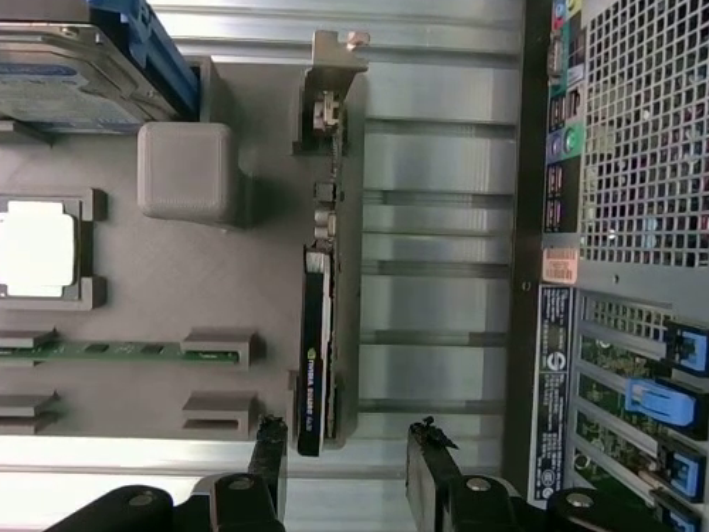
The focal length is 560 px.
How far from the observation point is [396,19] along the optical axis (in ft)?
1.029

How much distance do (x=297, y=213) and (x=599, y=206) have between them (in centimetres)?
15.1

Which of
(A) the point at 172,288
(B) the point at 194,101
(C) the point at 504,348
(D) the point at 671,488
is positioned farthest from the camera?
(C) the point at 504,348

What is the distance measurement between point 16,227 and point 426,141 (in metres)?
0.226

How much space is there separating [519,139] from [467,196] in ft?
0.135

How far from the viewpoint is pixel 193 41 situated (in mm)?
306

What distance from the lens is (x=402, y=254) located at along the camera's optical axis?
1.050ft

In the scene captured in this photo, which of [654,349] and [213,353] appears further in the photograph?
[213,353]

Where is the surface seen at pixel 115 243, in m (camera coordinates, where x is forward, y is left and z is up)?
(0.300, 0.131, 0.013)

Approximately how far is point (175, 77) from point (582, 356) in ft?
0.801

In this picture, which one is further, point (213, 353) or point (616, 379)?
point (213, 353)

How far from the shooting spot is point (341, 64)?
18.8 cm

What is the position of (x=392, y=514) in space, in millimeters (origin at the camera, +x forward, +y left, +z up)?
(326, -22, -145)

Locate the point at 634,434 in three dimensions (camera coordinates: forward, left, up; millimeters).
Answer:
(238, -117, -71)

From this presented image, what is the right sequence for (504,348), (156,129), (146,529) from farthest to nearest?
(504,348) → (156,129) → (146,529)

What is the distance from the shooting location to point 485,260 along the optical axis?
1.061 feet

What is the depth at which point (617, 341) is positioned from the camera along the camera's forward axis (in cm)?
25.6

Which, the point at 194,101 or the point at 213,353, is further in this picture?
the point at 213,353

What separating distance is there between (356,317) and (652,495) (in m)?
0.162

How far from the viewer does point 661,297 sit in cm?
20.7

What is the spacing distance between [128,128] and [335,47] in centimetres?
14.3

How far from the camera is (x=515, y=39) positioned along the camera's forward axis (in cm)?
31.9

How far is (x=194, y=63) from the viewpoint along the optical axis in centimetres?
26.2
